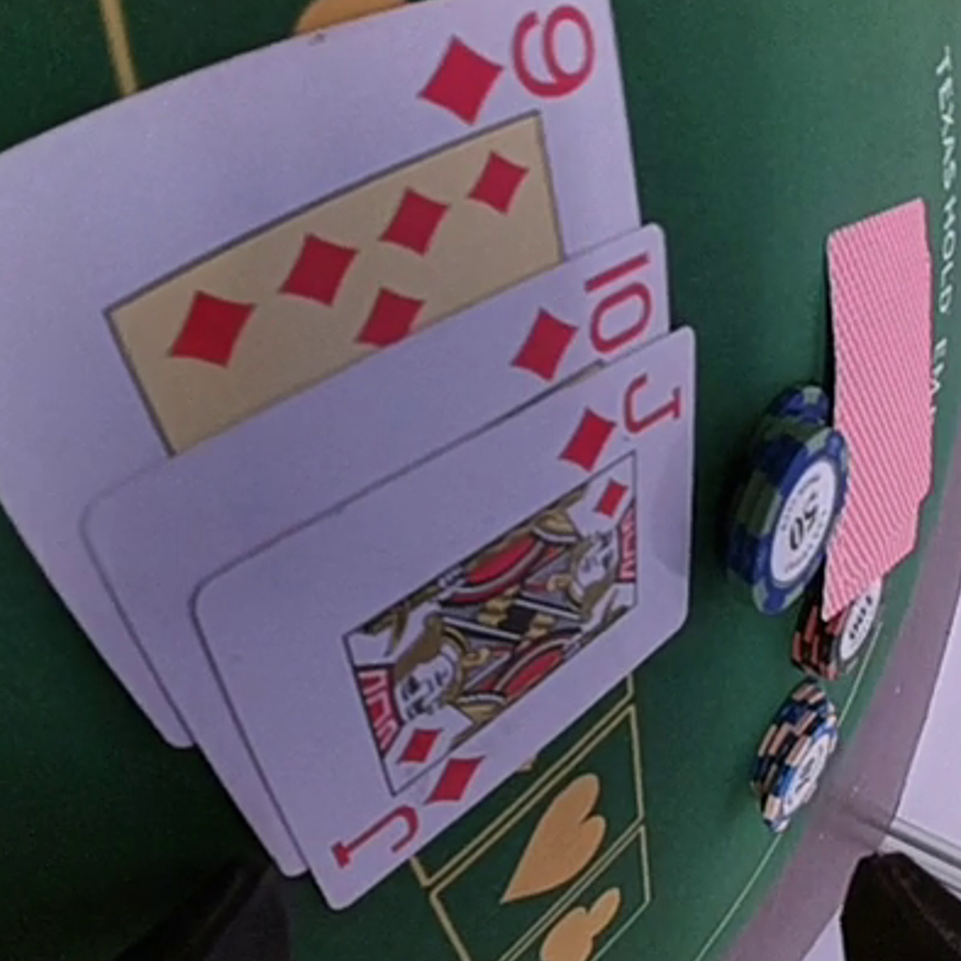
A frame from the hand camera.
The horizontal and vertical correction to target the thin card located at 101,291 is 2 inches left and 3 inches up.
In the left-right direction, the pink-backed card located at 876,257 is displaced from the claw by 3 inches right.
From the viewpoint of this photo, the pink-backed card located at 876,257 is 7 inches away.
